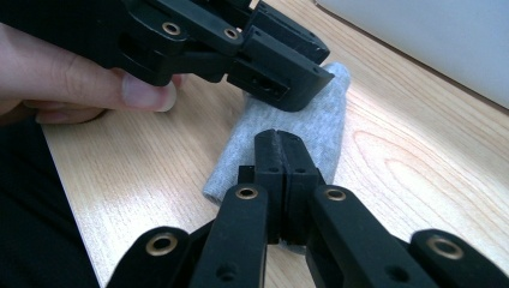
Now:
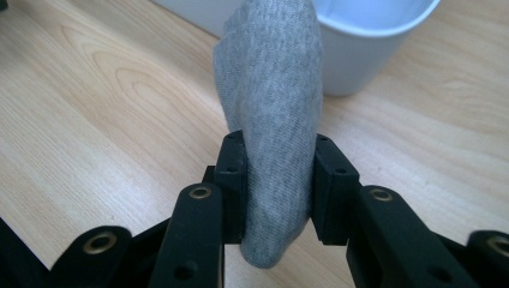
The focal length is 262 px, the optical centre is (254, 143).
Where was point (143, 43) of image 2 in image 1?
[392, 103]
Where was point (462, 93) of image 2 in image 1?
out of view
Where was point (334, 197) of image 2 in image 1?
on the gripper
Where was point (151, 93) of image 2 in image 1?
[421, 183]
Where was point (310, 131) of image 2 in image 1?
moved
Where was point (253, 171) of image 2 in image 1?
moved
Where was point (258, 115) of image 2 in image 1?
moved
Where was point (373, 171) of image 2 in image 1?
out of view
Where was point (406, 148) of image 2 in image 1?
out of view
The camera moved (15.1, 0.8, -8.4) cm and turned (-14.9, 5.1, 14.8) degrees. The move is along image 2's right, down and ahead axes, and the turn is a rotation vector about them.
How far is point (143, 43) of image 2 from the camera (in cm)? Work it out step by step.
In image 1: (392, 103)
Lens distortion: small
Corrected for the turn = (392, 103) rotated by (14.9, -5.1, -14.8) degrees = (351, -1)
Disparity in x = 351 - 143 = 208 px
Pixels from centre = 351 - 254 = 97 px
Depth = (focal length * move right - pixels from centre * move ahead) / disparity = (262 * 15.1 - 97 * (-8.4)) / 208 = (3956.2 - (-814.8)) / 208 = 4771 / 208 = 22.9 cm
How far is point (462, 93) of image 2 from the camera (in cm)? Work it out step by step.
In image 1: out of view, so can't triangulate
Depth: about 19.6 cm
